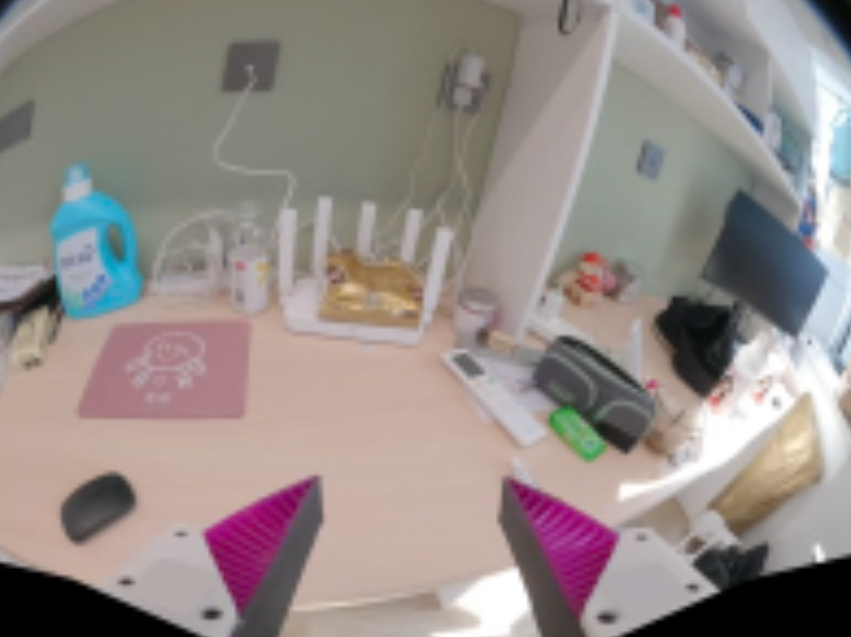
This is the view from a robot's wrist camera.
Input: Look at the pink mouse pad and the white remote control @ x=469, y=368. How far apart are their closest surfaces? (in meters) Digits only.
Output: 0.288
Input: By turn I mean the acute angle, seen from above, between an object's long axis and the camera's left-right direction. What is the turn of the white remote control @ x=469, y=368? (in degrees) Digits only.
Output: 54
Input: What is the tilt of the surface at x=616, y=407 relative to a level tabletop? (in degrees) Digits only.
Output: 83
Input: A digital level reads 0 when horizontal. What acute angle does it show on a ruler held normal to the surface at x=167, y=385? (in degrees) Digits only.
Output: 90
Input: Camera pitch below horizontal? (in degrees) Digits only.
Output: 32
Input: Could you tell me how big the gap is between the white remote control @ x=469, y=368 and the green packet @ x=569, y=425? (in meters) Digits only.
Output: 0.030
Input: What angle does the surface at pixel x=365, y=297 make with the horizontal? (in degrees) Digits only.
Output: 52
